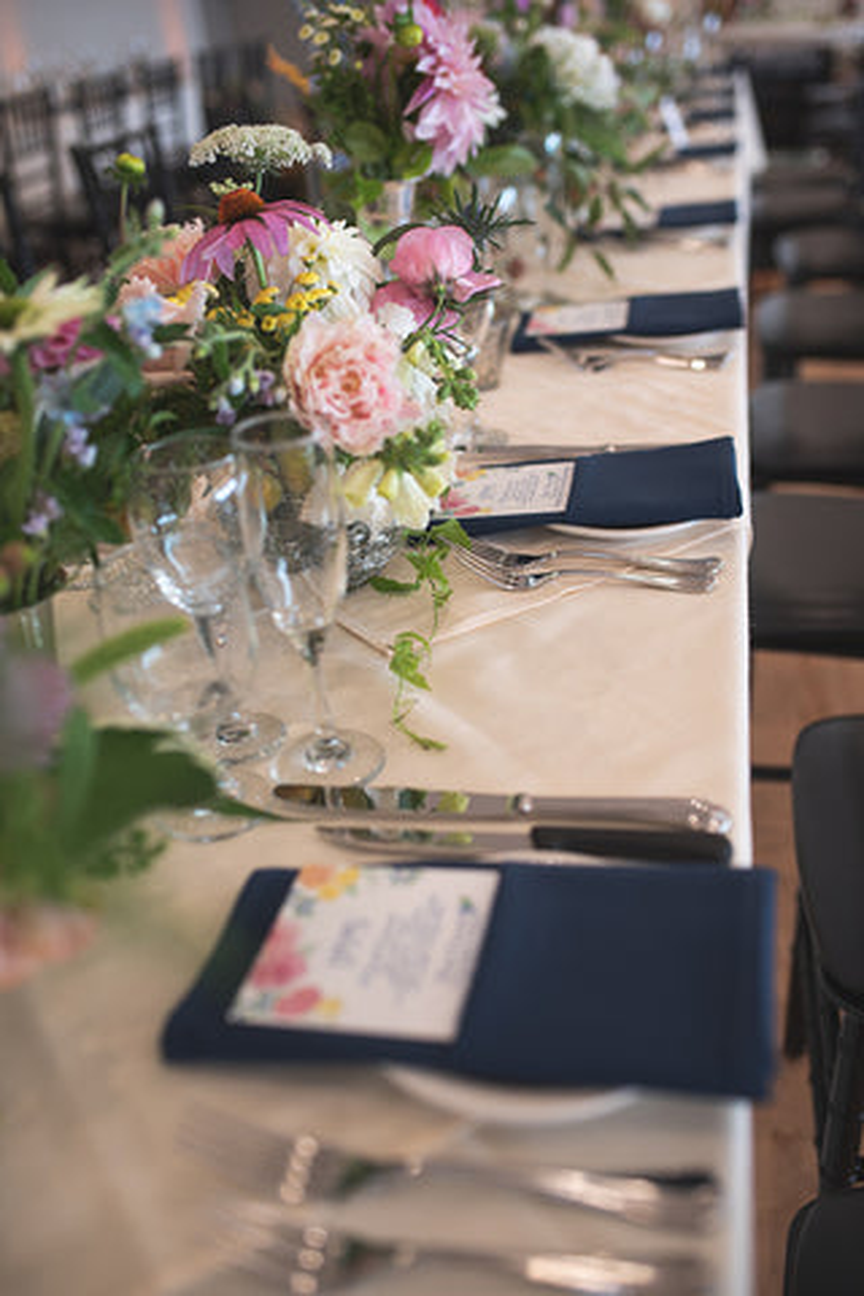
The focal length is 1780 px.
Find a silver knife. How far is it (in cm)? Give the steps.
Pixel: (490, 805)
Endpoints: (274, 795), (727, 816)
Size in the image = √((727 - 274)² + (816 - 795)²) = 453 px
Actual size ≈ 22.6 cm
Depth = focal length × actual size / size in the image = 1780 × 22.6 / 453 = 88.8 cm
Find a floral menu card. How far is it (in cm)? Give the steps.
Pixel: (371, 951)
Endpoints: (236, 994), (490, 913)
Size in the image = √((490 - 236)² + (994 - 913)²) = 267 px
Actual size ≈ 11.8 cm
Depth = focal length × actual size / size in the image = 1780 × 11.8 / 267 = 78.7 cm
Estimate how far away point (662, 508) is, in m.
1.16
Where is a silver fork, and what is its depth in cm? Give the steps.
Pixel: (349, 1173)
Endpoints: (182, 1140), (716, 1200)
Size in the image = √((716 - 182)² + (1200 - 1140)²) = 537 px
Actual size ≈ 21.3 cm
Depth = focal length × actual size / size in the image = 1780 × 21.3 / 537 = 70.6 cm
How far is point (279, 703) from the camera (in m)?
1.01
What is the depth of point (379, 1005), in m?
0.76
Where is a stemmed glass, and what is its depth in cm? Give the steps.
Pixel: (301, 576)
Endpoints: (274, 414), (336, 784)
Size in the image = √((336 - 274)² + (784 - 414)²) = 375 px
Actual size ≈ 18.7 cm
Depth = focal length × actual size / size in the image = 1780 × 18.7 / 375 = 88.8 cm
